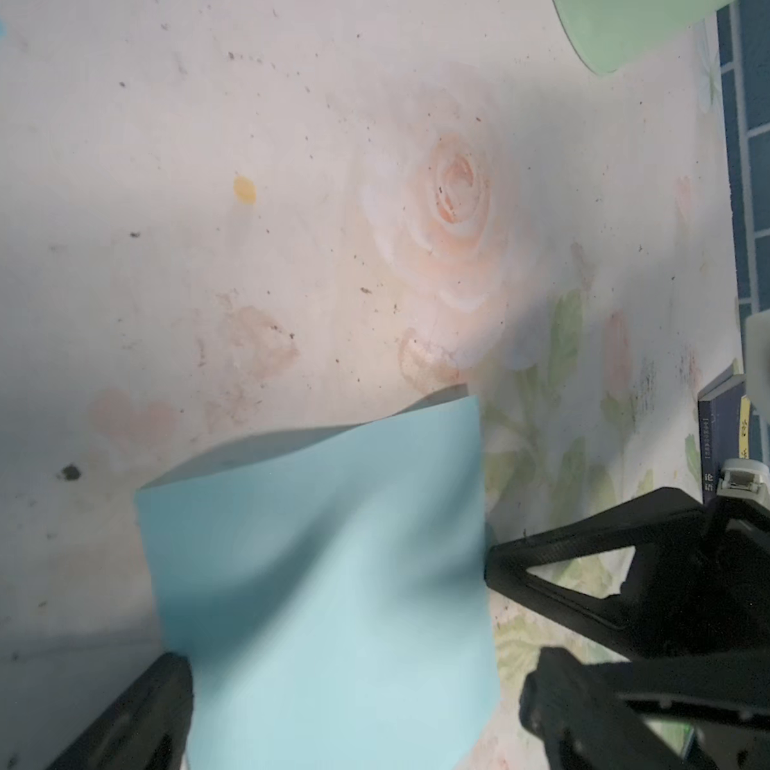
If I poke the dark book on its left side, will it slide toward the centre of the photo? no
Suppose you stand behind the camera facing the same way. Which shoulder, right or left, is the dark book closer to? right
